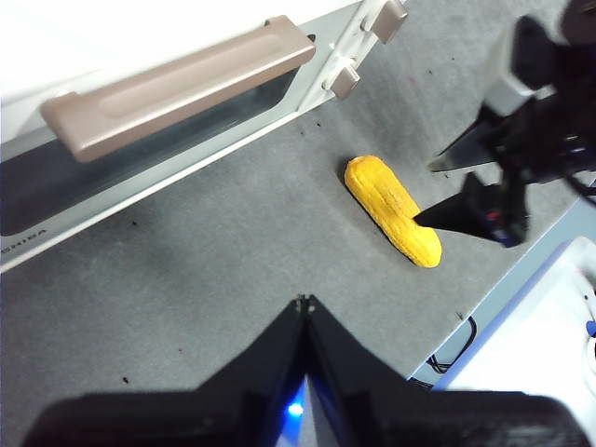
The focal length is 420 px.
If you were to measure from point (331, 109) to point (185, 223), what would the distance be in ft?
0.688

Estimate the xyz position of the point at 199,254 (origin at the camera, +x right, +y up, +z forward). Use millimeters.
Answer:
(-91, -26, 364)

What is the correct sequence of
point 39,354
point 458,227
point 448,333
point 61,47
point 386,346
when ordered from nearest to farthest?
point 61,47
point 39,354
point 458,227
point 386,346
point 448,333

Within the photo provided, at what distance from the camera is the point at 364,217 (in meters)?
0.437

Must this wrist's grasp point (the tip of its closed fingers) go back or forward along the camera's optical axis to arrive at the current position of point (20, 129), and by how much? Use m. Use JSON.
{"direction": "forward", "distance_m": 0.054}

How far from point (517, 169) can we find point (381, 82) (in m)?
0.235

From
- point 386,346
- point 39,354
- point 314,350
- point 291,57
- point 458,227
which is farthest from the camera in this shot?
point 386,346

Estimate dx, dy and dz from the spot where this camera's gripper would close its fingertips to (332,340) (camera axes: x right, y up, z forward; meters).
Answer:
(0.005, 0.003, -0.025)

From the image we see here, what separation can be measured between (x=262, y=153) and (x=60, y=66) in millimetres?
260

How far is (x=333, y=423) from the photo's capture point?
82mm

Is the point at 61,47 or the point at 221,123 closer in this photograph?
the point at 61,47

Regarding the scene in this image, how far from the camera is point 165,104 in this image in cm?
18.6

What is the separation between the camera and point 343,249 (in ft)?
1.360

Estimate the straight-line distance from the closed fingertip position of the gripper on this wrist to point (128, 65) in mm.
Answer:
139

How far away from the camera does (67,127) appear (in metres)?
0.171

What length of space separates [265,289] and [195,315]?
64 mm

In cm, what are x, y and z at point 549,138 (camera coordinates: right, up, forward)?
(17.1, 6.0, 29.7)

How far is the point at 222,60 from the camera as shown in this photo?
0.676 ft

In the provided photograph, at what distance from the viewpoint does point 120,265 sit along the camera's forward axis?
0.340 meters

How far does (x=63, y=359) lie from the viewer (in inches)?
12.01

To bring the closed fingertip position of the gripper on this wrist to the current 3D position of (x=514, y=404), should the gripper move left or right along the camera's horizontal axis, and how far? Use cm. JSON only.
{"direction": "right", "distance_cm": 2.6}

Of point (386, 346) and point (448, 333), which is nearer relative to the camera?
point (386, 346)

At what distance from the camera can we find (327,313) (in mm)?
113

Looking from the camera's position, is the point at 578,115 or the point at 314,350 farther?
the point at 578,115

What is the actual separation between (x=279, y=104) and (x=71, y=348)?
0.248m

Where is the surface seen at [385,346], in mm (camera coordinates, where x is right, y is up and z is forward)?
(75, -115, 395)

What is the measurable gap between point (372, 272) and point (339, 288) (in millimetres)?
41
